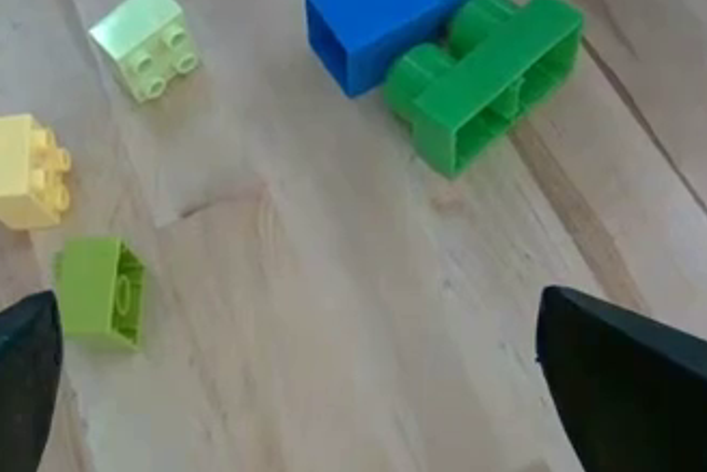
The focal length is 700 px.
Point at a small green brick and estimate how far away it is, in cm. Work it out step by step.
Position in the image: (141, 35)
Opposite edges: (121, 7), (175, 77)
Apparent size = sqrt((175 - 121)**2 + (77 - 7)**2) = 88 px
True size ~ 3.3 cm
Distance from the camera = focal length * true size / apparent size = 700 * 3.3 / 88 = 26.2 cm
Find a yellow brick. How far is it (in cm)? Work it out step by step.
Position in the image: (22, 158)
Opposite edges: (19, 229), (25, 115)
Apparent size = sqrt((25 - 19)**2 + (229 - 115)**2) = 114 px
True size ~ 4.2 cm
Distance from the camera = focal length * true size / apparent size = 700 * 4.2 / 114 = 25.8 cm
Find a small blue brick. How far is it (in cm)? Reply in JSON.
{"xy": [380, 7], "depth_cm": 24.8}
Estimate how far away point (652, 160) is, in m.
0.244
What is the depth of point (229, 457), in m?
0.228
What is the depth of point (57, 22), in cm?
30.5
